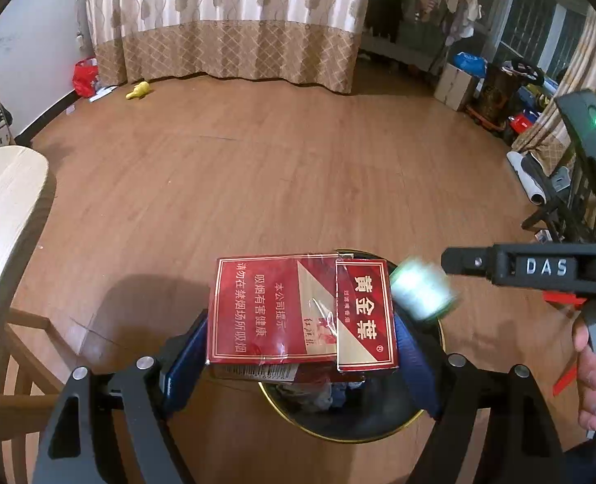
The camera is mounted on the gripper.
Query: Where in the image do you see a red cigarette carton, and how far from the camera (in cm)?
Result: (298, 311), 10 centimeters
Query: At which pixel can you see a curtain, and how far away, in cm?
Result: (224, 33), 102 centimeters
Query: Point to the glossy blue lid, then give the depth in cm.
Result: Not in this picture.
